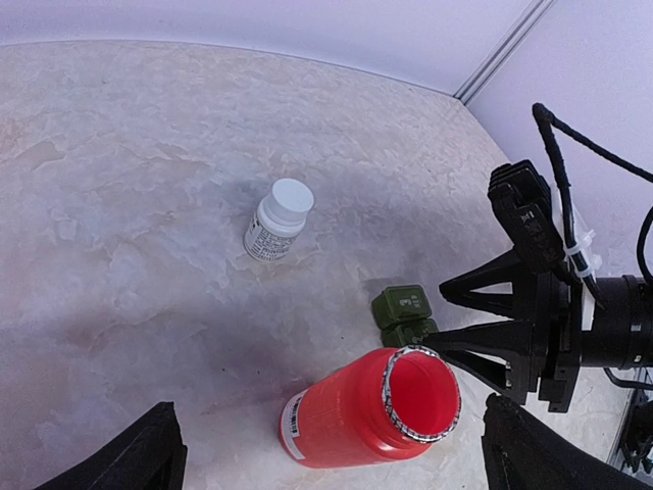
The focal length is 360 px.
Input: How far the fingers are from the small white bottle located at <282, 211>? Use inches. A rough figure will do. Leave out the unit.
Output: 6
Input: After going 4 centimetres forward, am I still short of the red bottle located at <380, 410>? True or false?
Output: false
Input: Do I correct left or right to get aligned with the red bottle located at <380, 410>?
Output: right
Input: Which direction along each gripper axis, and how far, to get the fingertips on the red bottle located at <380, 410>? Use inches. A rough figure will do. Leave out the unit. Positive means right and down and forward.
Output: 1, 1, 1
